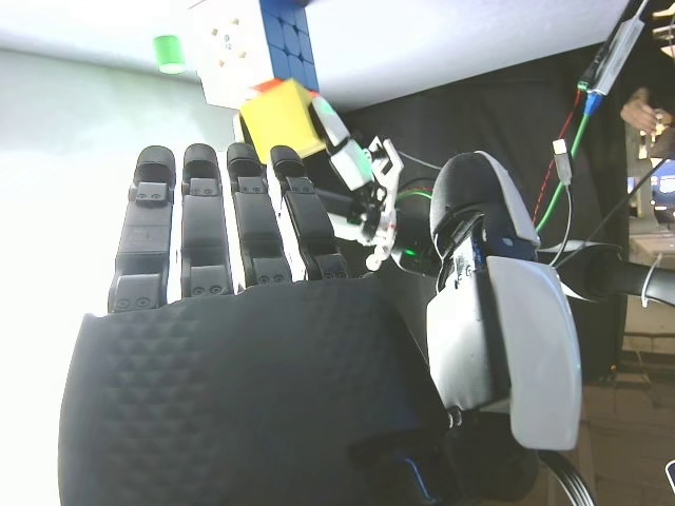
Looking through the camera, the surface at 35,140 is about 37.4 cm away.
Between the surface at 94,261 and the surface at 73,112, the distance is 19.3 cm.
The range from the camera to the surface at 47,200 is 38.0 cm.
The surface at 110,66 lies at a distance from the surface at 451,133 of about 70.9 cm.
The distance between the lens and the surface at 110,66 is 44.2 cm.
